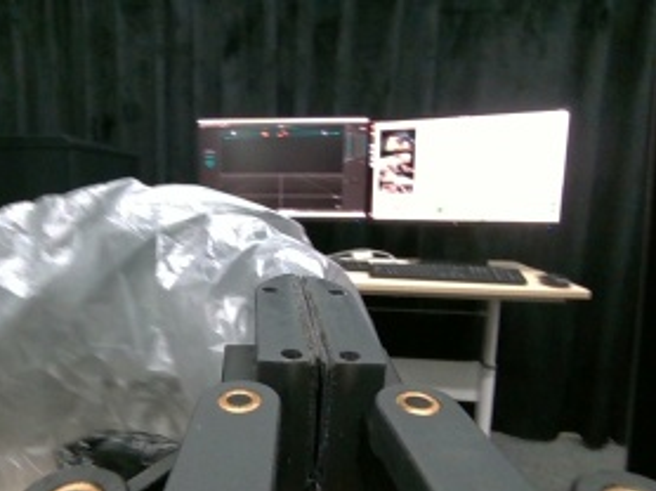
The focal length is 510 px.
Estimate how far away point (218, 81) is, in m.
2.08
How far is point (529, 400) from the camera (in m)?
2.00
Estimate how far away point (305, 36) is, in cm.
198.9
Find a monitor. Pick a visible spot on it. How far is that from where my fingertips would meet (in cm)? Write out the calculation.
Where the fingertips would meet: at (294, 312), depth ≈ 11.2 cm
Monitor: at (286, 161), depth ≈ 183.0 cm
Forward = object depth - fingertip depth = 183.0 - 11.2 = 171.8 cm
Right of the fingertips ≈ 10.8 cm
Down from the fingertips ≈ -43.8 cm
Distance = √(forward² + right² + down²) = √(171.8² + 10.8² + (-43.8)²) = 177.6 cm
